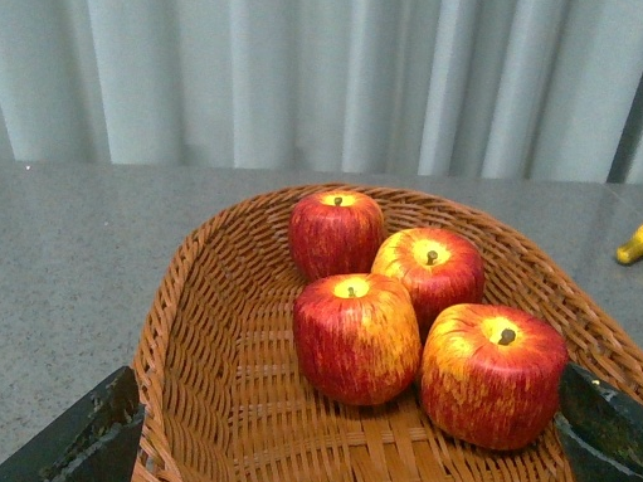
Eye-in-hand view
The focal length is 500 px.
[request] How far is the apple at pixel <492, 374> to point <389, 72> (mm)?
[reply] 479 mm.
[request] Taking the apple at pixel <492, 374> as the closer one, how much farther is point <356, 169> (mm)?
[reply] 445 mm.
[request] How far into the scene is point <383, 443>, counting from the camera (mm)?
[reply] 255 mm.
